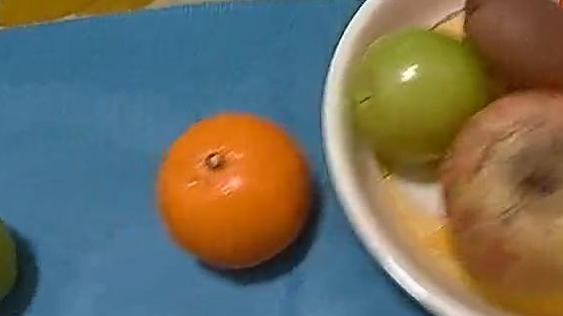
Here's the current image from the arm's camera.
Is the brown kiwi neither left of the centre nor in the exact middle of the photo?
yes
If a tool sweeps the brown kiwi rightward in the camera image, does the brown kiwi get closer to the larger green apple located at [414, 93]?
no
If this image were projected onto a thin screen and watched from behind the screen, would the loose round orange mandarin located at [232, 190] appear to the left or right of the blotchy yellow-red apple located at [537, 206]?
right
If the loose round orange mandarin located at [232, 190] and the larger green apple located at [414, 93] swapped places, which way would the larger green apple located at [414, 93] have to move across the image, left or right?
left
